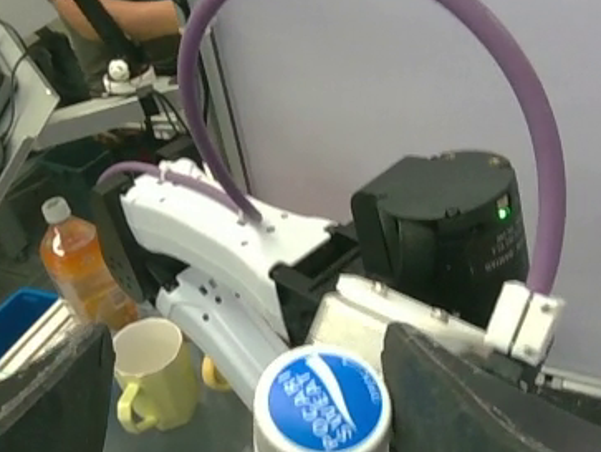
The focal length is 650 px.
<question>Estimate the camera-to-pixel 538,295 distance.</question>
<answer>17.8 cm</answer>
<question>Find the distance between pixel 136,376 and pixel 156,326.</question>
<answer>7.0 cm</answer>
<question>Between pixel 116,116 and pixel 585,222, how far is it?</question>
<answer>51.0 cm</answer>
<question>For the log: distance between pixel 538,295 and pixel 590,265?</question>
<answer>55.4 cm</answer>
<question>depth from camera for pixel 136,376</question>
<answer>64.7 cm</answer>
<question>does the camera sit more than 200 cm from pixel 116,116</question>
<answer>No</answer>
